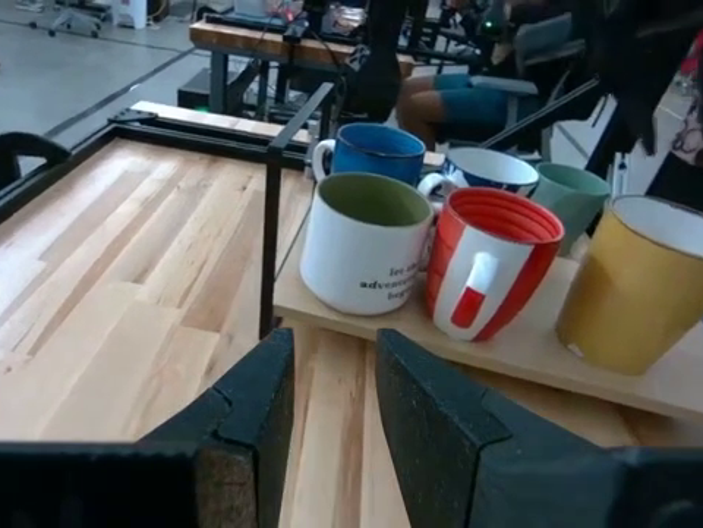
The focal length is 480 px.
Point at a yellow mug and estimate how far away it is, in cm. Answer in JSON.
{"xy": [667, 258], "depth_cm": 31.4}
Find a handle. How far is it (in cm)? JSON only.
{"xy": [481, 277], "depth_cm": 32.2}
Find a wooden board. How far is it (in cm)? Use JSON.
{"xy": [693, 389], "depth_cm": 37.9}
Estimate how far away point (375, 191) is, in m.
0.415
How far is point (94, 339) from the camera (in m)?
0.400
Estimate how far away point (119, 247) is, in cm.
51.3
